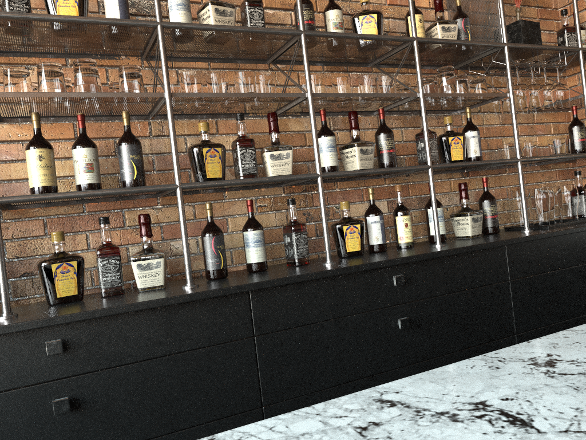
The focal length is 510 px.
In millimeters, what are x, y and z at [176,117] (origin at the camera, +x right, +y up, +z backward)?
(-492, 434, -2142)

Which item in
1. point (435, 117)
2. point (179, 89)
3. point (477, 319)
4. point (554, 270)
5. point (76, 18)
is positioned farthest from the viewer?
point (435, 117)

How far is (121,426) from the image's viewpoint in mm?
1541

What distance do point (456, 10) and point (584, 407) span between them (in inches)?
107

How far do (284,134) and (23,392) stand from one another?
4.81 ft

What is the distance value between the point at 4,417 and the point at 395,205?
6.23ft

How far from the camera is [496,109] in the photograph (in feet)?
8.98

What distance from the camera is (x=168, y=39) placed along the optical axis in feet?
6.36

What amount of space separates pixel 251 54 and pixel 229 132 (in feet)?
1.16

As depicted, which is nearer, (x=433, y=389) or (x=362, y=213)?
(x=433, y=389)

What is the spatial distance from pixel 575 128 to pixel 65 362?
2858 mm

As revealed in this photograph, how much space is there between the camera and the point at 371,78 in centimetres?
221

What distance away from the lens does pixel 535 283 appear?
233 centimetres

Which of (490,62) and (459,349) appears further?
(490,62)

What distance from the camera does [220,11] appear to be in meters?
1.96

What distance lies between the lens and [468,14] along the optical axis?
268 cm

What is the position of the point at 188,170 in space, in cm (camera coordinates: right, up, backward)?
(-45, 21, -218)

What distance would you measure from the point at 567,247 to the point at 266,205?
1459mm

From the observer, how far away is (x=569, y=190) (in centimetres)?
270

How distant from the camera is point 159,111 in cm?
199

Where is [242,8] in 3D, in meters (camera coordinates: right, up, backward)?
(-0.21, 0.87, -2.08)

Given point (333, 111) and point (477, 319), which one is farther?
point (333, 111)

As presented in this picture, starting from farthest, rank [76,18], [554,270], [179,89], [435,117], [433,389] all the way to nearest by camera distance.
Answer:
[435,117], [554,270], [179,89], [76,18], [433,389]
